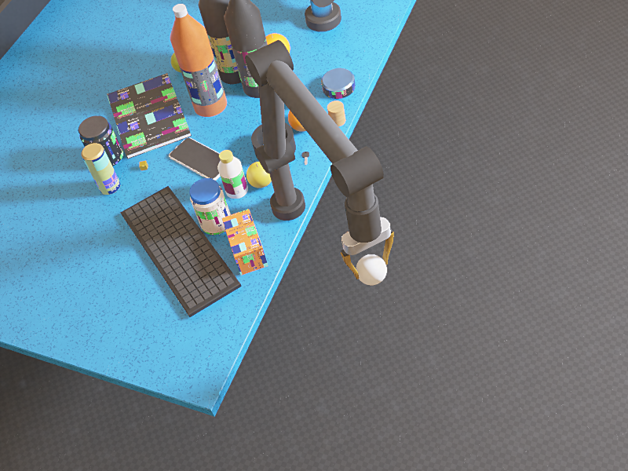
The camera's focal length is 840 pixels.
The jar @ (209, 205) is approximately 0.07 m in width.
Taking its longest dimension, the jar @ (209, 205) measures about 0.13 m.
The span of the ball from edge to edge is 0.05 m.
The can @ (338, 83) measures 0.09 m across.
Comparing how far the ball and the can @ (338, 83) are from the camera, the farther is the can.
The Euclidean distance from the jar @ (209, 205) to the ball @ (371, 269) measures 0.48 m.
